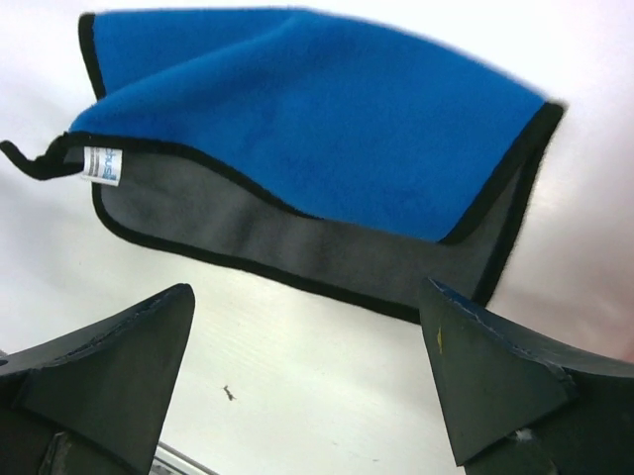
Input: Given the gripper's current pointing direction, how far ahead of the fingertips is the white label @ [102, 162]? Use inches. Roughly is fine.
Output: I'd say 5 inches.
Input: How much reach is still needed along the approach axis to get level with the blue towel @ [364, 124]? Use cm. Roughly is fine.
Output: 11 centimetres from the fingertips.
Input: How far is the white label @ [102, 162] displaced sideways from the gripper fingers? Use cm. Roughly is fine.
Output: Maybe 13 centimetres left.
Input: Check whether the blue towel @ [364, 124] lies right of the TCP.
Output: yes
